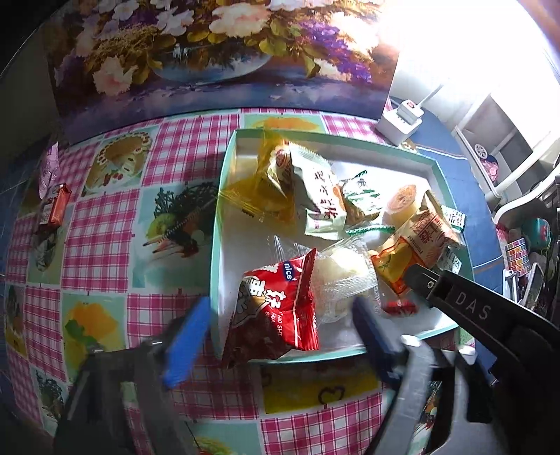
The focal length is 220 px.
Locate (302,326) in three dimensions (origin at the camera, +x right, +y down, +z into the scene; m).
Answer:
(0.012, 0.045, 0.105)

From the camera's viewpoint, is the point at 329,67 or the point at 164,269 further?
the point at 329,67

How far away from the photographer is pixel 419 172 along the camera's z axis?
26.2 cm

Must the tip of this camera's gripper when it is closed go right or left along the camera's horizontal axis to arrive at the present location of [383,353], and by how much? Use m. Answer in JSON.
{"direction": "right", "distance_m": 0.040}

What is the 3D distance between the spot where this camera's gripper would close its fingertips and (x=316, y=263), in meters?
0.040

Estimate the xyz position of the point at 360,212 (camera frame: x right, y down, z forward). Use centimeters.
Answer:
(8.0, -2.7, 19.9)

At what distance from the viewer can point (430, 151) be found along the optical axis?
299 millimetres

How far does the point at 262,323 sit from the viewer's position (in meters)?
0.112

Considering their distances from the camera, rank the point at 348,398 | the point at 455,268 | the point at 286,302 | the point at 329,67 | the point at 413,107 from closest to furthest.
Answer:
the point at 286,302
the point at 348,398
the point at 455,268
the point at 329,67
the point at 413,107

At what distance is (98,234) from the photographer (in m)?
0.189

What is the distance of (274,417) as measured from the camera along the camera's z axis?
0.475 ft

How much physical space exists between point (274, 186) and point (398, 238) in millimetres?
126

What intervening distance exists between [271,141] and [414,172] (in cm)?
21.8

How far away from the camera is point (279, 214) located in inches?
7.27

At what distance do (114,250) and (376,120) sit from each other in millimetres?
428

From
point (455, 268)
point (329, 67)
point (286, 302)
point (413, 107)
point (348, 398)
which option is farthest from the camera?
point (413, 107)

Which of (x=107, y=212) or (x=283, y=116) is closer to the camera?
(x=107, y=212)

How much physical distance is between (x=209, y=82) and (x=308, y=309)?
12.27 inches

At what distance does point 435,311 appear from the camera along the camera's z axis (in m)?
0.191

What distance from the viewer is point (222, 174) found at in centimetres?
19.4

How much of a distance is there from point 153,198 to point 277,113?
8.29 inches

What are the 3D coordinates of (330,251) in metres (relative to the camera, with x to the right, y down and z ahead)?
(0.039, 0.009, 0.162)

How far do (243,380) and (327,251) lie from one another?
13.2cm

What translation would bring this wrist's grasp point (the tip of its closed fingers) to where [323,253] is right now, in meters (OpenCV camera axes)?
(0.034, -0.024, 0.029)

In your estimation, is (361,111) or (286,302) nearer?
(286,302)

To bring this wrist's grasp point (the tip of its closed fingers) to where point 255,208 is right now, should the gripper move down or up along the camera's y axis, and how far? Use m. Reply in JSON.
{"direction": "up", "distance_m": 0.062}

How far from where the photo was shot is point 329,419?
14.6 cm
